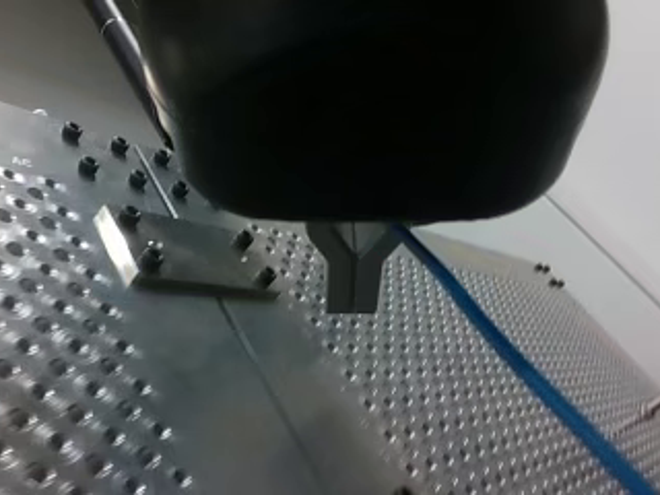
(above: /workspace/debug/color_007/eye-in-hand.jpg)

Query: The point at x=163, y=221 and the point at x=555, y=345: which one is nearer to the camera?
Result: the point at x=163, y=221
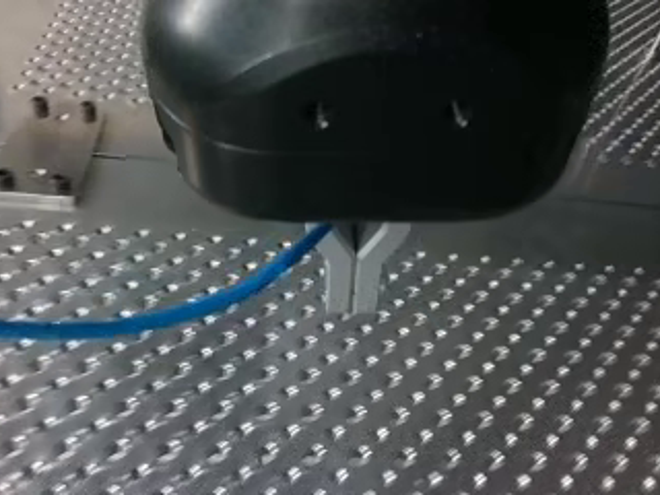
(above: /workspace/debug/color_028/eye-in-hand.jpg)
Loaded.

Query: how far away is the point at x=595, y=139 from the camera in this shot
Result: about 513 mm
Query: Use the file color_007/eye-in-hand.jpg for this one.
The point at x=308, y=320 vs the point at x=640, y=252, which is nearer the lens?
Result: the point at x=308, y=320
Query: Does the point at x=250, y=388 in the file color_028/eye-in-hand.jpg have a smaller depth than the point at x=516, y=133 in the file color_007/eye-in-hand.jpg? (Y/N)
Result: N
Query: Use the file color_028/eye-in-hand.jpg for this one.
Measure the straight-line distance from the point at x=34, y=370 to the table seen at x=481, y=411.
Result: about 203 mm
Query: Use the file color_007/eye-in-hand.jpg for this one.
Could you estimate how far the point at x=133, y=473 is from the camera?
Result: about 209 mm
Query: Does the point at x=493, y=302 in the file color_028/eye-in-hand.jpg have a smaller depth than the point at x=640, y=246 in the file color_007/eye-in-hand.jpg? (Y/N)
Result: Y
